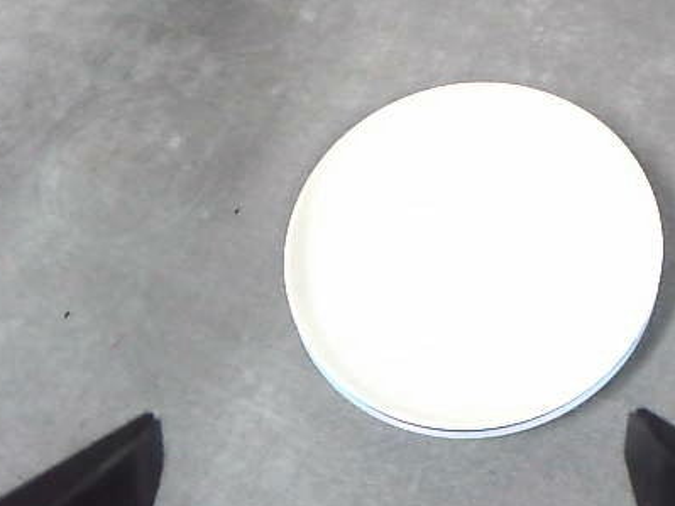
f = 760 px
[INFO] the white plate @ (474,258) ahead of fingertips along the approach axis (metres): 0.301
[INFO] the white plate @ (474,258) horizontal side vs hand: right
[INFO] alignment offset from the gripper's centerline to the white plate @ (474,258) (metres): right: 0.046, down: 0.088
